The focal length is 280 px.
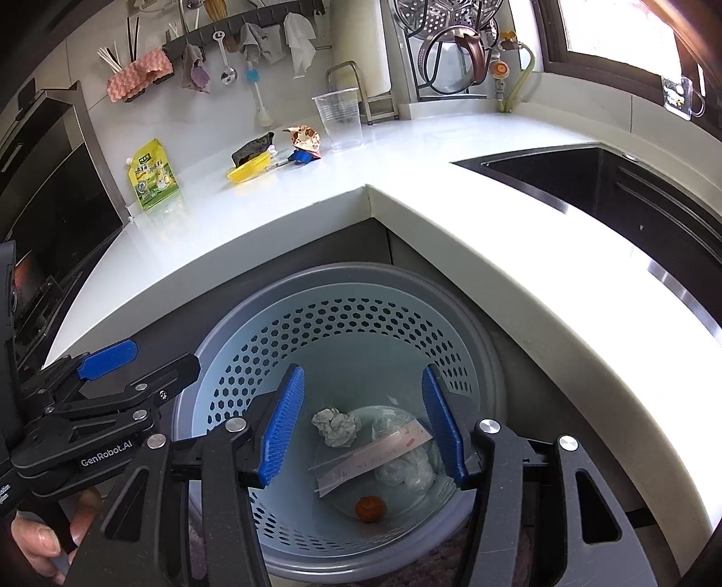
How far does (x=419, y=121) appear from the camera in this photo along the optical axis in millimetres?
475

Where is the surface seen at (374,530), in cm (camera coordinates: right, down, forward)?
(1.5, 28.5, 27.2)

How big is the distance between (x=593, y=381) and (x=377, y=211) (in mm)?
223

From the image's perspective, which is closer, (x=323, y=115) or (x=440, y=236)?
(x=440, y=236)

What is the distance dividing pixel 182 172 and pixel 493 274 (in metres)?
0.81

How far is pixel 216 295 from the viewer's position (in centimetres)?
25.2

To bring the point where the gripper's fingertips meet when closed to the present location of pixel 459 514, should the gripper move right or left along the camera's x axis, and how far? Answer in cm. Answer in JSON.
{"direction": "right", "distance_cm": 4.9}

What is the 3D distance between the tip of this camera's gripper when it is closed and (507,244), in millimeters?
112

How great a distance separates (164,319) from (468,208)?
0.981 ft

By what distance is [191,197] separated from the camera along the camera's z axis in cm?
43.2

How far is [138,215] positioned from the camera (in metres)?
0.56

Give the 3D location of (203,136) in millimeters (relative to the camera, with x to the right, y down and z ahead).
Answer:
(-431, -465, 554)

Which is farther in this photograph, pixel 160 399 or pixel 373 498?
pixel 373 498

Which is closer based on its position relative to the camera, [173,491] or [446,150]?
[173,491]

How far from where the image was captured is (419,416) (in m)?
0.39

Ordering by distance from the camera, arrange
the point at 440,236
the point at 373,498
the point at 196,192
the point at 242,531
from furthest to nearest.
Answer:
the point at 196,192, the point at 373,498, the point at 440,236, the point at 242,531

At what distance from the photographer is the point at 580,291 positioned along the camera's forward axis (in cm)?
10.8

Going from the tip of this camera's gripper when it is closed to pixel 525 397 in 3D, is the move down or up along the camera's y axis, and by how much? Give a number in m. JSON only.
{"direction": "down", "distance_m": 0.023}

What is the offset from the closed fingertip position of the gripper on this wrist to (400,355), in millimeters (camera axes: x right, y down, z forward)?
(42, 18, 187)

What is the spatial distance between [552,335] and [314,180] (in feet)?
0.91

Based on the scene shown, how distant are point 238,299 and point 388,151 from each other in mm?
260

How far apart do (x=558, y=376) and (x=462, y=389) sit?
11.3cm

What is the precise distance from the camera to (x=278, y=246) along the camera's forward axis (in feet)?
0.82

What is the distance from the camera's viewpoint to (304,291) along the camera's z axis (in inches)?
11.12

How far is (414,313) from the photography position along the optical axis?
0.26 meters

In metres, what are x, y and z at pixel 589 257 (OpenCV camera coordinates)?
(0.135, -0.030, 0.122)

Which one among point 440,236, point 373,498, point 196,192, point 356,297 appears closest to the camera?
point 440,236
